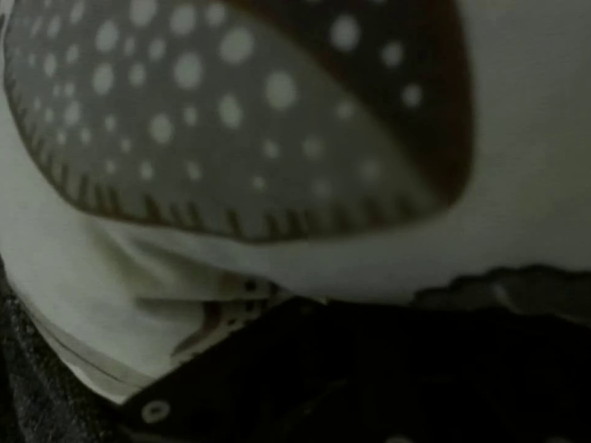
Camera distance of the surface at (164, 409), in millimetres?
I'd say 86 millimetres.
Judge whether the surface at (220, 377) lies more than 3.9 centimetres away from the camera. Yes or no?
yes
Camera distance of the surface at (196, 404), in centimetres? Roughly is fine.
Roughly 9 centimetres.
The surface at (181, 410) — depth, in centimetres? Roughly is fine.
Estimated at 9 centimetres.
